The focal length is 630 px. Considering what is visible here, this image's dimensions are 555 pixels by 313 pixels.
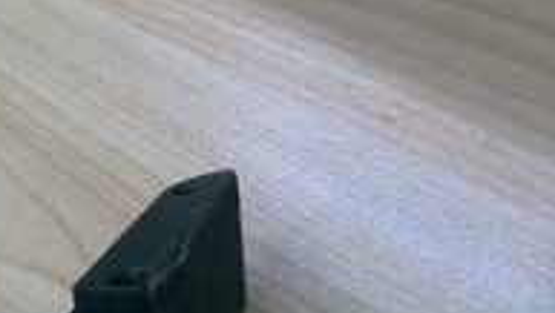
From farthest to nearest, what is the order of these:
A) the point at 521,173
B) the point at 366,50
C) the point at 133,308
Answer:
1. the point at 366,50
2. the point at 521,173
3. the point at 133,308

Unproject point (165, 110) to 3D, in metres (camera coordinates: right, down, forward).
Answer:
(-0.021, -0.009, 0.131)

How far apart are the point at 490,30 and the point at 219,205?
0.077 meters

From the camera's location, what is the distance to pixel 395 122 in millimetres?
122

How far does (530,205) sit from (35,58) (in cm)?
10.6

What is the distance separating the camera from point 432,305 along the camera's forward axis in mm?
101

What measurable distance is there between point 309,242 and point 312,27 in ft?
0.167

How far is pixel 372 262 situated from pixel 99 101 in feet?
0.214

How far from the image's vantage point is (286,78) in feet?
0.430

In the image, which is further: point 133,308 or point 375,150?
point 375,150

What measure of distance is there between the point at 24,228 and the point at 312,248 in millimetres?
52

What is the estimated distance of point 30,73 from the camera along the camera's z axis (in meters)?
0.141

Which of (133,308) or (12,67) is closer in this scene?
(133,308)

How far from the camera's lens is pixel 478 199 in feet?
0.361

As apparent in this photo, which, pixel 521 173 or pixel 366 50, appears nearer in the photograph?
pixel 521 173

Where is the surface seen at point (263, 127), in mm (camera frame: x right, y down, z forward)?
(-2, -5, 125)

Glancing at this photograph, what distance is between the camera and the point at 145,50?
0.140 metres

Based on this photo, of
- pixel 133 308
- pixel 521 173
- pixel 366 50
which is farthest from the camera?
pixel 366 50

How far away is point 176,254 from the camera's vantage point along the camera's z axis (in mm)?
73

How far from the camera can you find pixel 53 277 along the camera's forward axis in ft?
0.375

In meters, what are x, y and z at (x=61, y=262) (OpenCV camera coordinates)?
(-0.037, 0.019, 0.116)

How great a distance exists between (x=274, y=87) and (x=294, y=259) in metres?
0.038

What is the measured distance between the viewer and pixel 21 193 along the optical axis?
0.125 m
